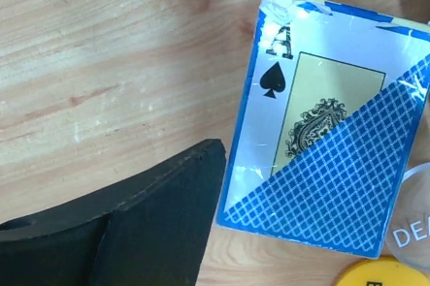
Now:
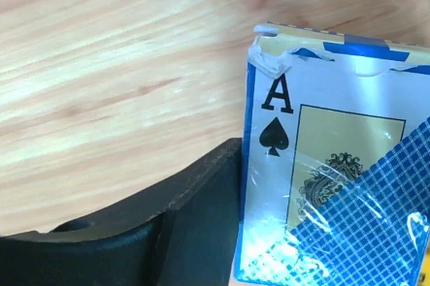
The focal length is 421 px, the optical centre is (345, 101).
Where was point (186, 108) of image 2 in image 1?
[123, 118]
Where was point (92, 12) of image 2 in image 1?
[18, 17]
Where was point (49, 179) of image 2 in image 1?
out of view
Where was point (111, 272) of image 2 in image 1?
on the gripper
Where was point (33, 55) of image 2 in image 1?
out of view
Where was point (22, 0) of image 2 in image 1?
out of view
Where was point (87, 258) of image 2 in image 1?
on the gripper
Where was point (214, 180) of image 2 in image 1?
on the gripper
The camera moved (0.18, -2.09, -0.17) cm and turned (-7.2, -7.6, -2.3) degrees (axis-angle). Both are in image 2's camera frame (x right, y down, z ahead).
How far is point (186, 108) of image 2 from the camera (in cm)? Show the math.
Match in image 1: (123, 118)
Lens distortion: small
Corrected for the turn = (123, 118) rotated by (7.2, 7.6, 2.3) degrees = (190, 58)
Shift in y = 58 - 108 = -50 px
Pixels from centre = 58 - 101 = -43 px
Depth = (focal length × move down - pixels from centre × move ahead) / shift = (421 × (-2.09) - (-43) × (-0.17)) / (-50) = (-879.89 - 7.31) / (-50) = -887.2 / (-50) = 17.7 cm
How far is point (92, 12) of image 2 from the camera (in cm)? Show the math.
Match in image 1: (18, 17)
Lens distortion: too large to triangulate
Depth by eye ≈ 17.2 cm
